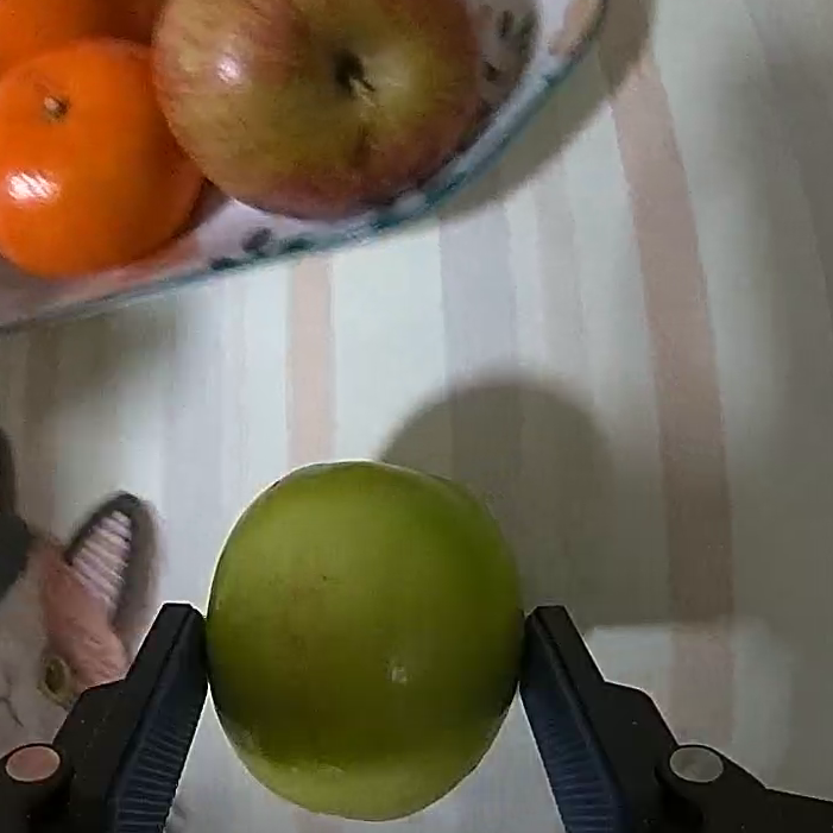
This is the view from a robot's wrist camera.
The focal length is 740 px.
### how far away is the round green apple at (363,604) from the camera in this shot
(Unit: m) Number only.
0.099

### Determine the physical width of the round green apple at (363,604). (Unit: m) Number only.
0.048

### Distance of the orange at (79,181) from the lens (m)? Number only.
0.150

### Checking: how far is the red apple at (316,51) from my camera right now (m)? Number only.
0.115

